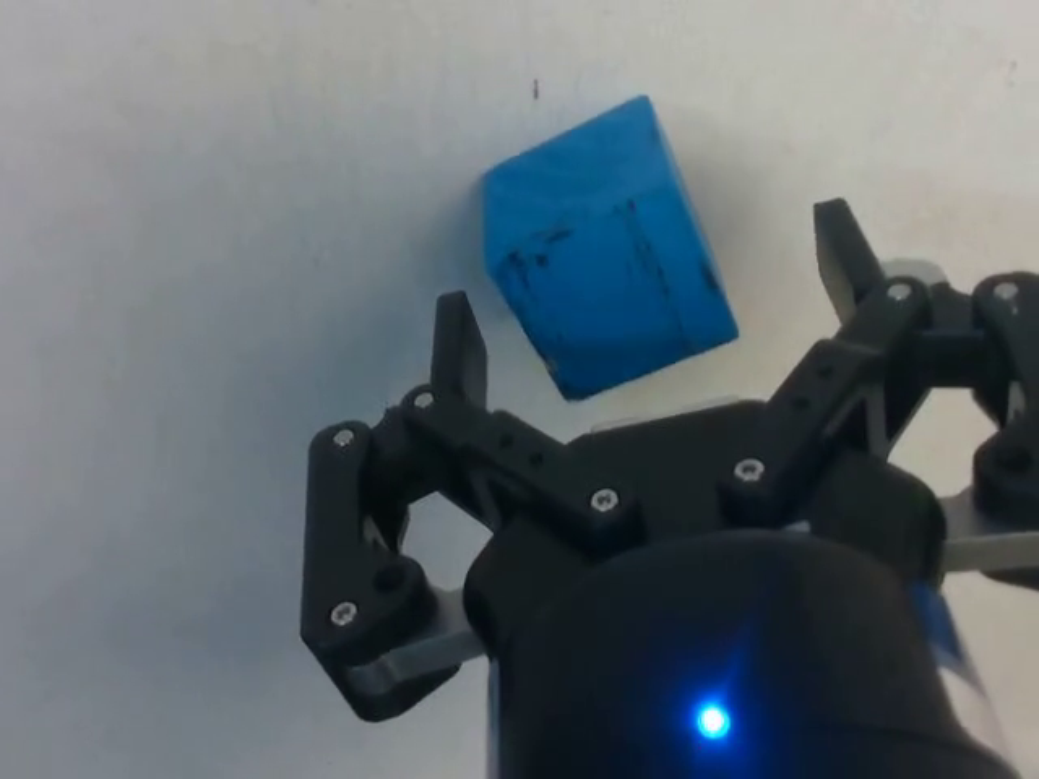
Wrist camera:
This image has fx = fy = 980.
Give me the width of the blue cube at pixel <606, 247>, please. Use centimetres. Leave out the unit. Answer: 4.9
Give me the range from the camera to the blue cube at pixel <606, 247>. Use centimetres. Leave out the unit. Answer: 23.2
